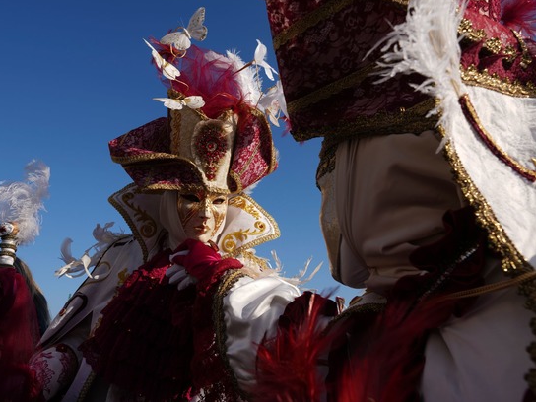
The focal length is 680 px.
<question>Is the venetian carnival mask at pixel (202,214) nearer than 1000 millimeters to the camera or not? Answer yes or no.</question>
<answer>no</answer>
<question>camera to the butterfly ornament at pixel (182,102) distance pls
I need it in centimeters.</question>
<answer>226.3 centimeters</answer>
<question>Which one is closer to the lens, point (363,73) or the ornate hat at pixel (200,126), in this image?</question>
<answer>point (363,73)</answer>
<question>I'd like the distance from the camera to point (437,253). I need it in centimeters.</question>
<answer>124.3 centimeters</answer>
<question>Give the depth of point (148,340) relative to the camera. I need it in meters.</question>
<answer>1.947 meters</answer>
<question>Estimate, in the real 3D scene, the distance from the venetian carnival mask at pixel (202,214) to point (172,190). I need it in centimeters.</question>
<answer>14.4 centimeters</answer>
